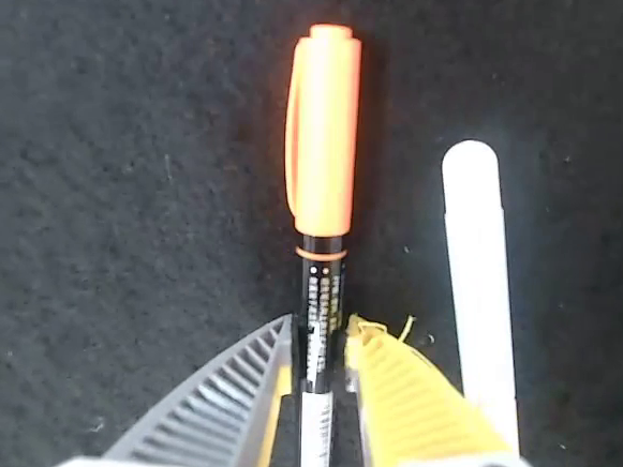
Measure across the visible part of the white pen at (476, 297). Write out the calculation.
True size ≈ 1.5 cm
Edge pixels: (453, 299), (508, 296)
Apparent size = √((508 − 453)² + (299 − 296)²) = 55 px
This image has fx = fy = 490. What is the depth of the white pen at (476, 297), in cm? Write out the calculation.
Depth = focal length × true size ÷ apparent size = 490 × 1.5 ÷ 55 = 13.4 cm
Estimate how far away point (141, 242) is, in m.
0.135
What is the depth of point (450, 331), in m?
0.139
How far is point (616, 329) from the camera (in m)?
0.135
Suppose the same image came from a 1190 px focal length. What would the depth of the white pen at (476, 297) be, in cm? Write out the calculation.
Depth = focal length × true size ÷ apparent size = 1190 × 1.5 ÷ 55 = 32.5 cm
